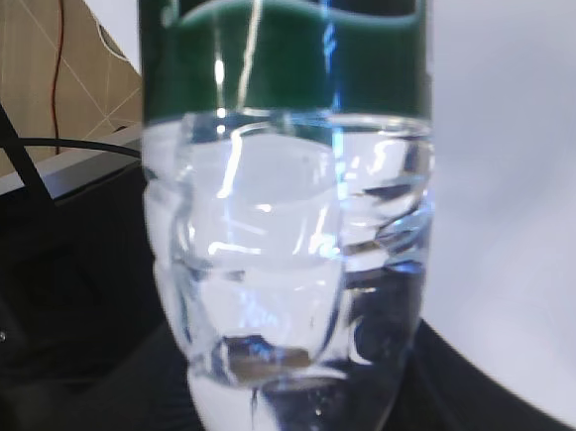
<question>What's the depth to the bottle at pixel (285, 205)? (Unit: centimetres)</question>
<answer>~8 centimetres</answer>
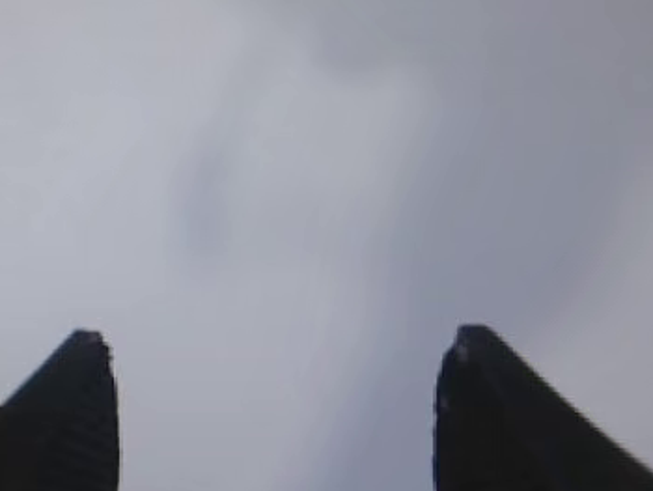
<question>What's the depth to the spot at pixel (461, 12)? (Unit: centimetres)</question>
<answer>~32 centimetres</answer>
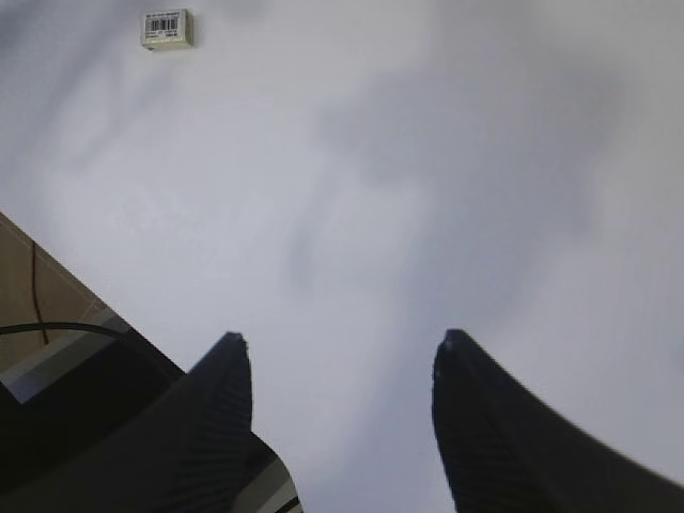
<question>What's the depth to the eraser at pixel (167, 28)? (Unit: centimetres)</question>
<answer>~35 centimetres</answer>
